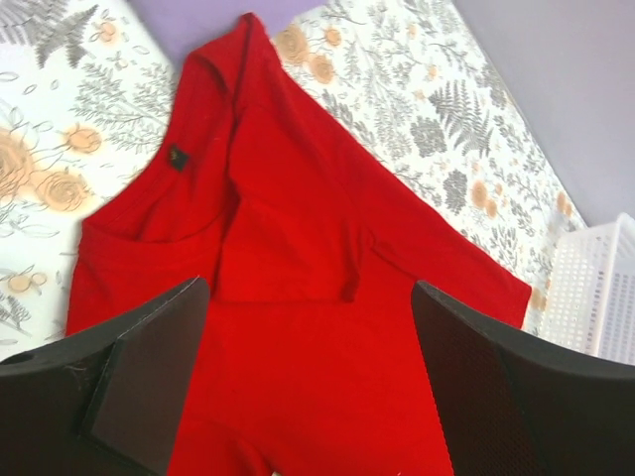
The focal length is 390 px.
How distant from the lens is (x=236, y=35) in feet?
1.012

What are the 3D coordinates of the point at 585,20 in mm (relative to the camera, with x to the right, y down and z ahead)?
(357, -286, 498)

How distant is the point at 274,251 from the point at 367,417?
237 mm

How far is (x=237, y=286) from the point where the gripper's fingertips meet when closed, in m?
0.199

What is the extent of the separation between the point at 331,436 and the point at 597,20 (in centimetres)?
60.6

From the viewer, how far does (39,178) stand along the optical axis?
0.258 meters

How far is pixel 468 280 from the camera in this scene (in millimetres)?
557

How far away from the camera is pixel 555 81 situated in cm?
59.4

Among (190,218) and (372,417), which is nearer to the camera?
(190,218)

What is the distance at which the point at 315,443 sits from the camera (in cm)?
40.3

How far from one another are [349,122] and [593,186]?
24.54 inches

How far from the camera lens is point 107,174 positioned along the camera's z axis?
0.282m

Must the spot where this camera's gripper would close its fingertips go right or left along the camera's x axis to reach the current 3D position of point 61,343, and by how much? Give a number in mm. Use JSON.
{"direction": "left", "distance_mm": 54}

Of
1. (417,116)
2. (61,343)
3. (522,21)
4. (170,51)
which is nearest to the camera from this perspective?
(61,343)

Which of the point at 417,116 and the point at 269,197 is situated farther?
the point at 417,116

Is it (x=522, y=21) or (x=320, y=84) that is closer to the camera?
(x=320, y=84)

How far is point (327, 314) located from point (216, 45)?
0.879 ft

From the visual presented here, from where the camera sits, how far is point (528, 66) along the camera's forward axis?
1.935 feet

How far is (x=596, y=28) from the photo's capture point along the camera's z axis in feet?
1.644

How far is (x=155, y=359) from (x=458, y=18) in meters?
0.598

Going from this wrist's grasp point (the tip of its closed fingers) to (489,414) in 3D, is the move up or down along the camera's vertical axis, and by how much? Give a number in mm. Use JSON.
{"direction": "down", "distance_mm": 19}

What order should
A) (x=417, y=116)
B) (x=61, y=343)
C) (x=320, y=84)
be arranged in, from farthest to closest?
(x=417, y=116) → (x=320, y=84) → (x=61, y=343)

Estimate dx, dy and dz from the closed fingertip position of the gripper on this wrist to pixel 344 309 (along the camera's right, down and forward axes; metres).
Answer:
(0.039, 0.055, 0.269)

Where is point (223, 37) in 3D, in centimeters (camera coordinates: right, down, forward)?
(-6.8, -16.1, 30.3)

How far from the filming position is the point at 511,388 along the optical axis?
0.074 metres

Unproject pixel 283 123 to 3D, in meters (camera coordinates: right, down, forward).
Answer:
(-0.024, -0.107, 0.353)

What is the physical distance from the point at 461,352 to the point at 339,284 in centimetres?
31.3
